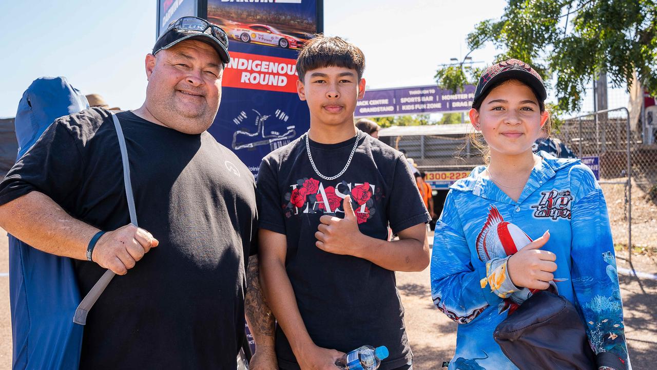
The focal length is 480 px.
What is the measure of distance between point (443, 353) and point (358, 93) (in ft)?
11.2

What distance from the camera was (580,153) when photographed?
8.99 metres

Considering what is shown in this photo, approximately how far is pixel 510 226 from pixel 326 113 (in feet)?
3.19

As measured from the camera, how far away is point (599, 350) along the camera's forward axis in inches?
64.7

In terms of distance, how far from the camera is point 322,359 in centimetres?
200

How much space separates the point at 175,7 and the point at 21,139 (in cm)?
231

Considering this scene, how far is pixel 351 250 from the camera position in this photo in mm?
2082

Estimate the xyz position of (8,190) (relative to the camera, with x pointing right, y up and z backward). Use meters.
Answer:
(-1.11, -0.02, -1.67)

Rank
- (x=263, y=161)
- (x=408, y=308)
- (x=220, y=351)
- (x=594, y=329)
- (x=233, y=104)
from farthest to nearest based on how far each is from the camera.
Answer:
(x=408, y=308) > (x=233, y=104) > (x=263, y=161) > (x=220, y=351) > (x=594, y=329)

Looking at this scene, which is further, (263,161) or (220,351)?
(263,161)

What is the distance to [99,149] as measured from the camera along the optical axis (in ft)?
6.13

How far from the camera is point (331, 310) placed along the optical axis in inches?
84.0

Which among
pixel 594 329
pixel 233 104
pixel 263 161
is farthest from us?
pixel 233 104

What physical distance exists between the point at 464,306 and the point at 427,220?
469mm

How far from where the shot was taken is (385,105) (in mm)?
28297

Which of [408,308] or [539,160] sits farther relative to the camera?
[408,308]

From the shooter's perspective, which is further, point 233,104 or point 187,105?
point 233,104

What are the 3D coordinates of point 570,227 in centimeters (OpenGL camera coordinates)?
(91, -16, -181)

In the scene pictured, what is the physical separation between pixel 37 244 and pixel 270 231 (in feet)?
3.10

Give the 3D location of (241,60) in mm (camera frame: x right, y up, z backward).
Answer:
(-660, 941, -3650)

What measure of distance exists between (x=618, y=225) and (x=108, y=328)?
11.7 metres

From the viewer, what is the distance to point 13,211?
169cm

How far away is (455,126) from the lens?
1861 cm
